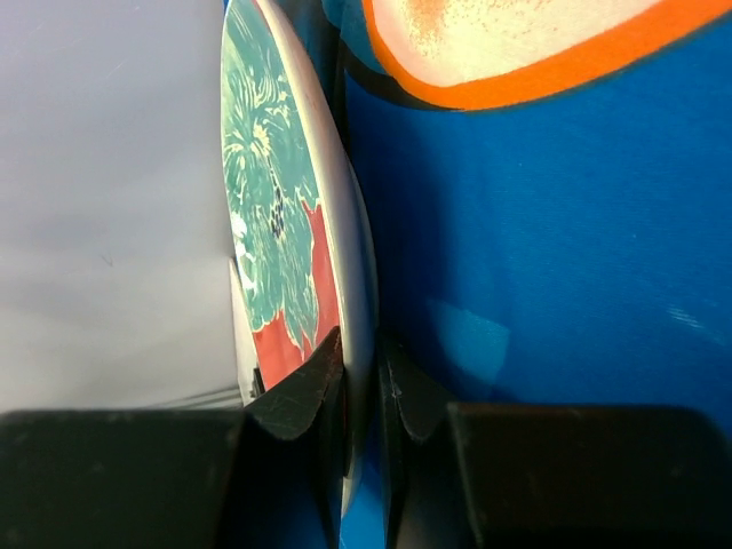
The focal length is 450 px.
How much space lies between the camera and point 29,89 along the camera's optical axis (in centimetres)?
43.9

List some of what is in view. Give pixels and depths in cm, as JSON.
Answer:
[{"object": "plate", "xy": [280, 217], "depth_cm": 22.8}]

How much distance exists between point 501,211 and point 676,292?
0.038m

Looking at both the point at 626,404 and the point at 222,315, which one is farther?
the point at 222,315

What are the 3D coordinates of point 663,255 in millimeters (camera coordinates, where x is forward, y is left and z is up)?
(63, -43, 2)

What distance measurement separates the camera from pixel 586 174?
0.073 meters

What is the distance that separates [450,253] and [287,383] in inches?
2.00

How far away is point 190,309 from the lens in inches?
25.60

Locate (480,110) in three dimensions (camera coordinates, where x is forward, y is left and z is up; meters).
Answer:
(0.095, -0.025, 0.034)

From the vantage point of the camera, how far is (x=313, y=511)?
0.068 m

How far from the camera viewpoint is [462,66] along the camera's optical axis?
0.099 meters

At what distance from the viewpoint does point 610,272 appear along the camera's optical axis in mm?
71

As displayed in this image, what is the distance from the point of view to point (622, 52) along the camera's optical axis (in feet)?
0.212

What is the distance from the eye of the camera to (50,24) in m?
0.416

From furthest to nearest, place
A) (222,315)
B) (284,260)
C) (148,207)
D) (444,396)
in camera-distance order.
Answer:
(222,315)
(148,207)
(284,260)
(444,396)

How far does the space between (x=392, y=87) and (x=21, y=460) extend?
122 millimetres

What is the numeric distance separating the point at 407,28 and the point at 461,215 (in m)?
0.053

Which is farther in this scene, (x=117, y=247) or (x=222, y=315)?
(x=222, y=315)
